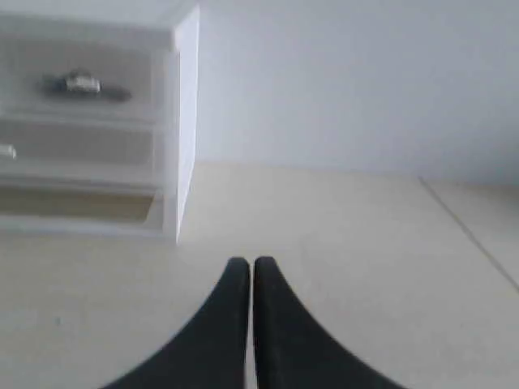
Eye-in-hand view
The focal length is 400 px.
Prompt: Would the drawer at pixel (32,73) remain out ahead of the end effector after it moves 4.8 in forward?
Options: No | Yes
Response: Yes

Prompt: In gripper coordinates, how is the keys at pixel (81,85) offset from the fingertips?
Options: right 7 in, up 1 in, forward 12 in | left 7 in, up 1 in, forward 12 in
Response: left 7 in, up 1 in, forward 12 in

Prompt: How should I move — left/right, up/down — so the gripper aims at the drawer at pixel (32,73)?
Options: left 8 in, up 1 in | left 8 in, down 1 in | right 8 in, up 1 in | right 8 in, down 1 in
Response: left 8 in, up 1 in

